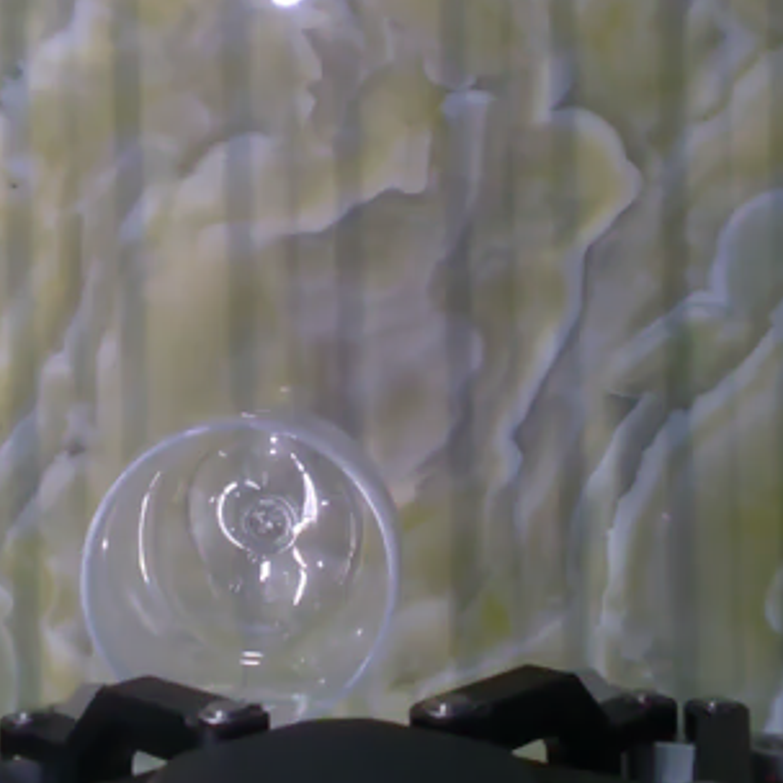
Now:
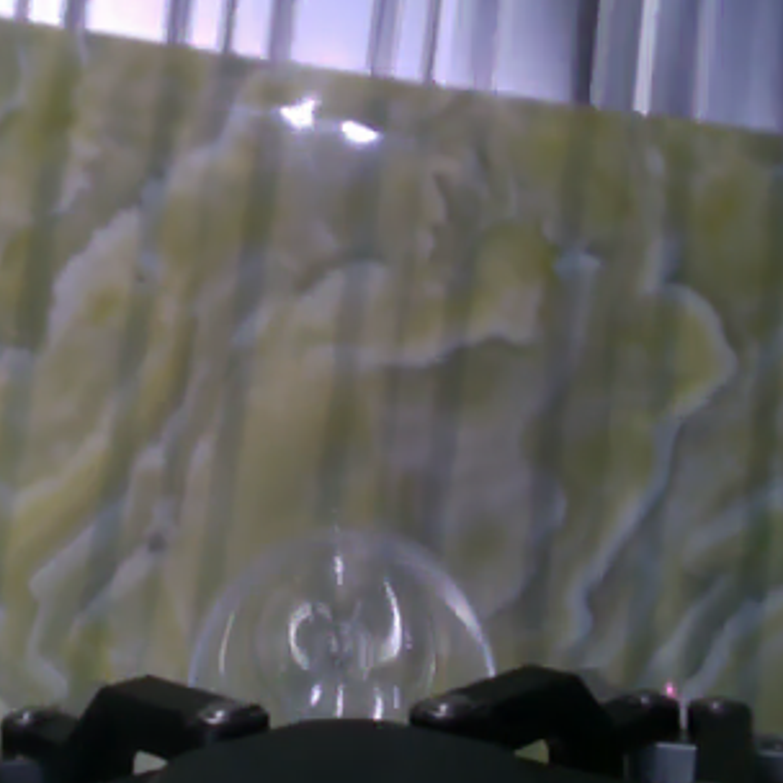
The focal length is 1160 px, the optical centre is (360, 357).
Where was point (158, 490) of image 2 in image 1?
[69, 396]
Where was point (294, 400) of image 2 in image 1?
[193, 285]
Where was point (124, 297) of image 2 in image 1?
[2, 206]
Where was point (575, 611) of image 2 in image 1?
[504, 452]
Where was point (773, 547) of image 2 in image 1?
[695, 356]
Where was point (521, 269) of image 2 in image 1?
[406, 114]
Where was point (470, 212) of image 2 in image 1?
[344, 63]
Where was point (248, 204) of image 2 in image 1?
[113, 89]
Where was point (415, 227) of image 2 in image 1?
[291, 88]
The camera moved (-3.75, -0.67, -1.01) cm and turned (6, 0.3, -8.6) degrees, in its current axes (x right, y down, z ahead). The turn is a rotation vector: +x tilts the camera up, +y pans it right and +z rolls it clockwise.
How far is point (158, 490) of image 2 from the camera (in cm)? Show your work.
Same point in image 1: (69, 396)
Lens distortion: small
Without the rotation = (69, 396) rotated by (-6, -0.3, 8.6) degrees = (49, 473)
Shift in x = 49 - 158 = -109 px
Pixels from centre = 49 - 360 = -311 px
Depth = (focal length · move right - pixels from centre · move ahead) / shift = (1160 · (-3.75) - (-311) · (-1.01)) / (-109) = (-4350 - 314.11) / (-109) = -4664.11 / (-109) = 42.8 cm
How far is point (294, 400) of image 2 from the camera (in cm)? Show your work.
Same point in image 1: (193, 285)
Lens distortion: small
Without the rotation = (193, 285) rotated by (-6, -0.3, 8.6) degrees = (191, 382)
Shift in x = 191 - 294 = -103 px
Pixels from centre = 191 - 360 = -169 px
Depth = (focal length · move right - pixels from centre · move ahead) / shift = (1160 · (-3.75) - (-169) · (-1.01)) / (-103) = (-4350 - 170.69) / (-103) = -4520.69 / (-103) = 43.9 cm
